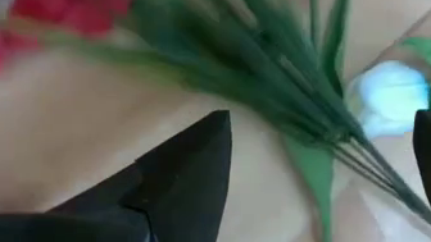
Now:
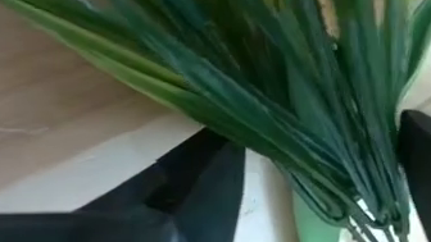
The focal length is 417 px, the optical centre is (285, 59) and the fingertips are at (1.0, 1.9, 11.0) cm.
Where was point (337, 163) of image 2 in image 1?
[296, 107]
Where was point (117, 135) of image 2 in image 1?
[162, 120]
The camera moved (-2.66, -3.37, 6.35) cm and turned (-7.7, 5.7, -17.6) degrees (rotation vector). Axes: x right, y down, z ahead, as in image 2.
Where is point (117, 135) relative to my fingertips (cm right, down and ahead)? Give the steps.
In image 1: (162, 120)
Lens distortion: small
Corrected for the turn = (162, 120) rotated by (7.7, -5.7, 17.6) degrees = (112, 18)
Shift in y = 18 - 135 = -117 px
Pixels from centre = 18 - 59 = -41 px
Depth = (focal length · move down - pixels from centre · move ahead) / shift = (417 · (-3.37) - (-41) · 6.35) / (-117) = (-1405.29 - (-260.35)) / (-117) = -1144.94 / (-117) = 9.8 cm
Right of the camera = (x - centre x) · depth / focal length = (117 - 285) · 9.8 / 417 = -3.9 cm
Down from the camera = (y - centre y) · depth / focal length = (135 - 59) · 9.8 / 417 = 1.8 cm
From the fingertips = (right, down, depth) - fingertips = (-3.9, 1.8, 9.8) - (1.0, 1.9, 11.0) = (-4.9, -0.1, -1.2) cm
Between the fingers? maybe
